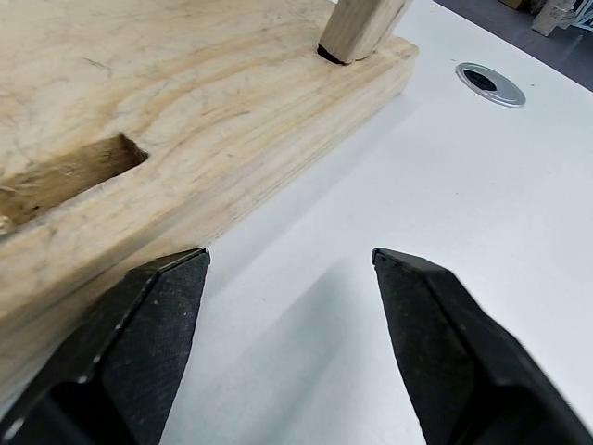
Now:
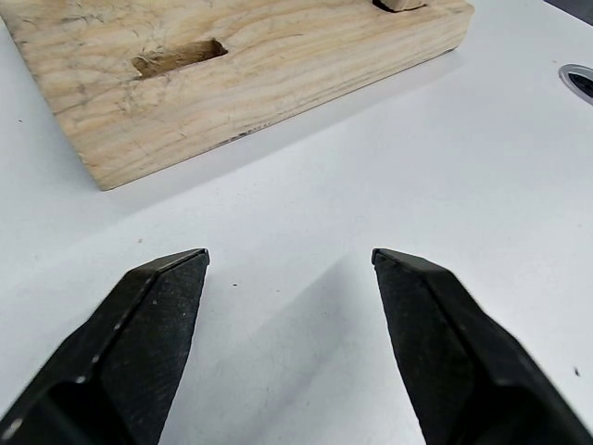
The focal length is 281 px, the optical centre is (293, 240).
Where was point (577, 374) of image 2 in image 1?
hidden
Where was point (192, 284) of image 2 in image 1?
on the gripper
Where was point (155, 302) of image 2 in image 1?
on the gripper
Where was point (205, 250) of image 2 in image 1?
on the gripper
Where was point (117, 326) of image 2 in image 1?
on the gripper
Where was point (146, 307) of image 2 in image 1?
on the gripper
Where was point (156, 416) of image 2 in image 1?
on the gripper
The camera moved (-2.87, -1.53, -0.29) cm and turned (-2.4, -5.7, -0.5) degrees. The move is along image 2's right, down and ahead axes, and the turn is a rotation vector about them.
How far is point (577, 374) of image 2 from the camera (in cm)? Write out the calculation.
In image 1: hidden, so can't triangulate
Depth: about 10.3 cm
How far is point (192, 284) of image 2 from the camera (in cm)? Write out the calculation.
In image 1: it moves with the camera, so can't triangulate
Depth: about 9.0 cm
